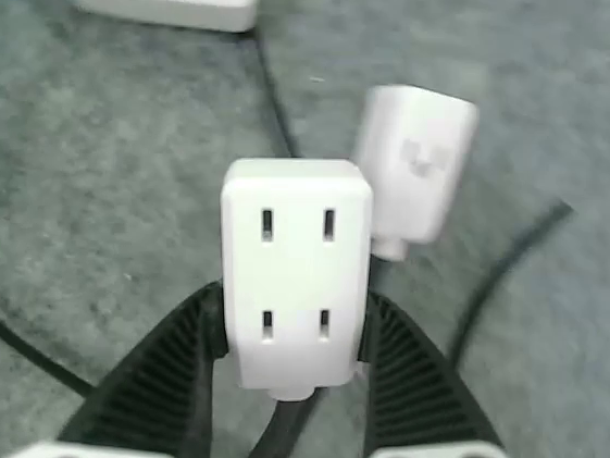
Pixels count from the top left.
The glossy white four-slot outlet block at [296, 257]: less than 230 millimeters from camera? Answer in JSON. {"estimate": true}
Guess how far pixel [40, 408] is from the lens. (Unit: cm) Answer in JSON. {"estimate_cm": 17.2}
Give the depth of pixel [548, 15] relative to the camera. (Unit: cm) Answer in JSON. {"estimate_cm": 20.2}
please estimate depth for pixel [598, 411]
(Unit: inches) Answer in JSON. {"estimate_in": 9.6}
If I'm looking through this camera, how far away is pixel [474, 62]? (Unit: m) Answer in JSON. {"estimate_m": 0.197}
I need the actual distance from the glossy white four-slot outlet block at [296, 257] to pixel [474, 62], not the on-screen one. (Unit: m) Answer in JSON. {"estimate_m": 0.134}
